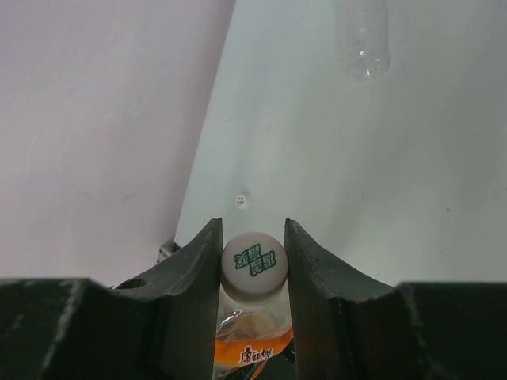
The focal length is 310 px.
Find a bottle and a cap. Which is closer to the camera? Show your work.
Bottle: at (259, 342), depth ≈ 16.2 cm
Cap: at (254, 265), depth ≈ 12.8 cm
Depths: 12.8 < 16.2
Answer: cap
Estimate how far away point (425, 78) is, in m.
0.386
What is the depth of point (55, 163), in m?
0.644
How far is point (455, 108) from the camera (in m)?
0.355
